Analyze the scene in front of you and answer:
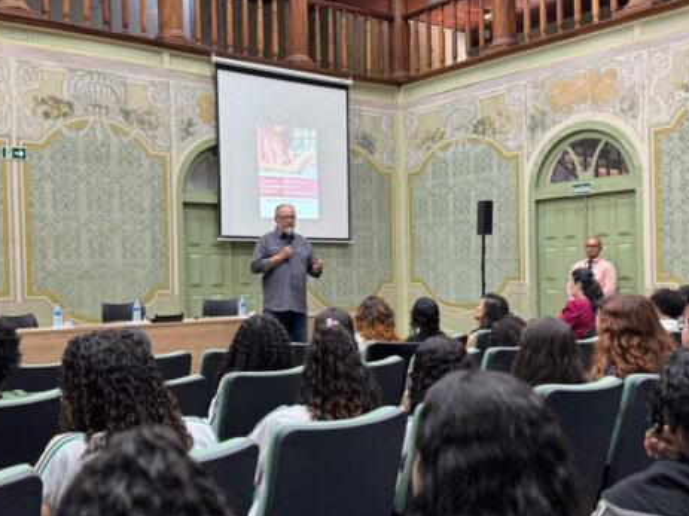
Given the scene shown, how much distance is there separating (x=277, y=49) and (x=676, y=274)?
4.65 metres

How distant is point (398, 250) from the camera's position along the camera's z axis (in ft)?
31.9

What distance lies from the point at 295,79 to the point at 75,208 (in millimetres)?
2756

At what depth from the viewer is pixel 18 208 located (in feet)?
23.1

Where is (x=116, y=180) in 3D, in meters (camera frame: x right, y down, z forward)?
(-2.16, -0.73, 7.62)

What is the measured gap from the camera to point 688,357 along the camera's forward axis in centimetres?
139

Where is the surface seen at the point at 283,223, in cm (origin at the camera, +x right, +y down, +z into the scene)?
(-45, -25, 592)

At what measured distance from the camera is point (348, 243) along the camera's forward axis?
924 cm

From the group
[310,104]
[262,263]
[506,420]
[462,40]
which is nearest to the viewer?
[506,420]

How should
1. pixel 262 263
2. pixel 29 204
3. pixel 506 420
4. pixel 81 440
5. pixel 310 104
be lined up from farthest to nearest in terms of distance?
pixel 310 104 → pixel 29 204 → pixel 262 263 → pixel 81 440 → pixel 506 420

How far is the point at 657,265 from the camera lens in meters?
7.36

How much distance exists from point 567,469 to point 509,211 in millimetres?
7780

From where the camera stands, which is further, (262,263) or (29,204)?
(29,204)

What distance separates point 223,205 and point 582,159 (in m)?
3.55

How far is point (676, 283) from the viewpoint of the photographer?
284 inches

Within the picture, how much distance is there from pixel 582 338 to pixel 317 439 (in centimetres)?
352

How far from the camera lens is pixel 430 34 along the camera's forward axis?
949 cm

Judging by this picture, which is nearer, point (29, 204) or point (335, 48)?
point (29, 204)

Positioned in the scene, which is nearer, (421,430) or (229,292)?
(421,430)

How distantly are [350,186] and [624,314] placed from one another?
21.0 feet

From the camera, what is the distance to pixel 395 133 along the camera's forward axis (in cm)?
965

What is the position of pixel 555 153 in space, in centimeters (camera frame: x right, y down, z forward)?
(209, -103, 814)

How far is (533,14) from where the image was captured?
447 inches
